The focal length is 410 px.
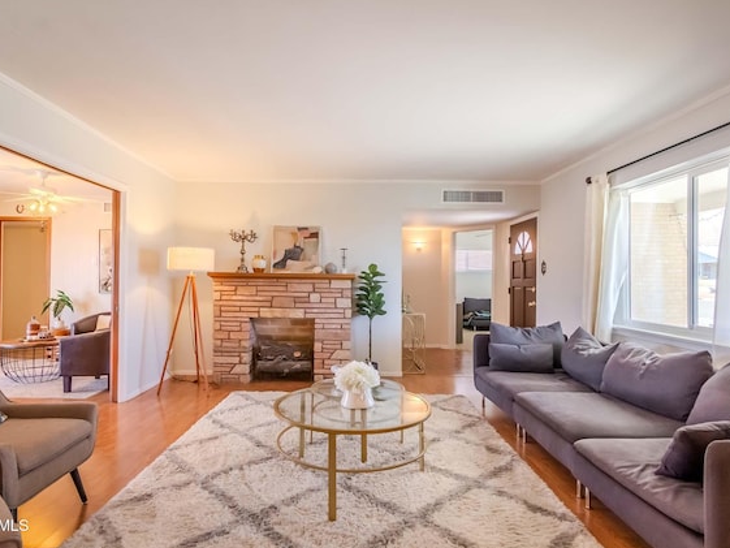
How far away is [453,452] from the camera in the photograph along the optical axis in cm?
291

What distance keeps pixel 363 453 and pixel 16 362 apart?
5.72m

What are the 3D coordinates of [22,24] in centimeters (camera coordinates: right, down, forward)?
(-172, -125, 203)

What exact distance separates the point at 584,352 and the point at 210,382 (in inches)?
157

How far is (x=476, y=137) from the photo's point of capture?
12.1 feet

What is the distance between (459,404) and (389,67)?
10.1 ft

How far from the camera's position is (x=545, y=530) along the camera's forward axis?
2.03 m

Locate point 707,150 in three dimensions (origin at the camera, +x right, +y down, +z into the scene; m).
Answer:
(2.38, -0.86, 2.95)

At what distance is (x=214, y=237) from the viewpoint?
5.26 meters

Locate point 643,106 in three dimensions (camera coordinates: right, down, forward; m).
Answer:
(2.01, -1.21, 3.05)

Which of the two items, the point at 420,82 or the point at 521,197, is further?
the point at 521,197

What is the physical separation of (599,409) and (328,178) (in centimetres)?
379

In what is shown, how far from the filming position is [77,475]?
222cm

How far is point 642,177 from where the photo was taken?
141 inches

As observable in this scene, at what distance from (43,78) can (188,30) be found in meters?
1.28

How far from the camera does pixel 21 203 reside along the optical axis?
598cm

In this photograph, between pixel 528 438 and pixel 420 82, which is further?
pixel 528 438

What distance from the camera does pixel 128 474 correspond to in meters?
2.57

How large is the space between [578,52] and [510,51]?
1.24 feet

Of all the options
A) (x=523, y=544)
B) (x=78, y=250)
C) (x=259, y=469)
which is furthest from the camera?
(x=78, y=250)

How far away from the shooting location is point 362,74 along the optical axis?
2.56m

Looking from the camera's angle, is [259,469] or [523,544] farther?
[259,469]

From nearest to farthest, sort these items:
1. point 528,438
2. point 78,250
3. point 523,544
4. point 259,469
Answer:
point 523,544
point 259,469
point 528,438
point 78,250
